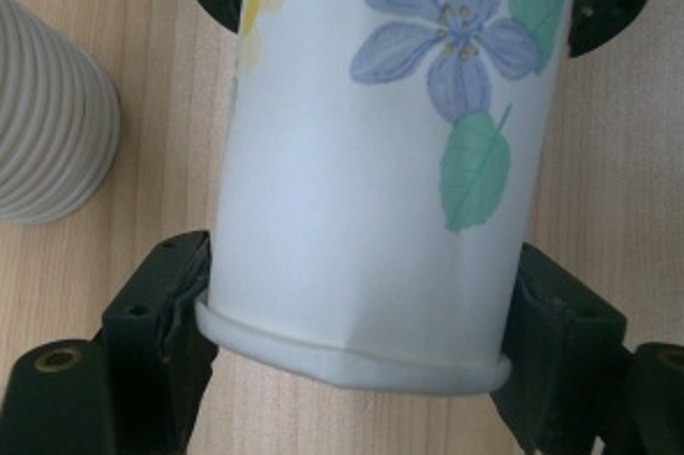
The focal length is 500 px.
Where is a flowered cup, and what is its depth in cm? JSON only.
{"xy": [393, 98], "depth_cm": 6.7}
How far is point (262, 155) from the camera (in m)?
0.074
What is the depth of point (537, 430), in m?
0.082
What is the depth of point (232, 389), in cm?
17.1
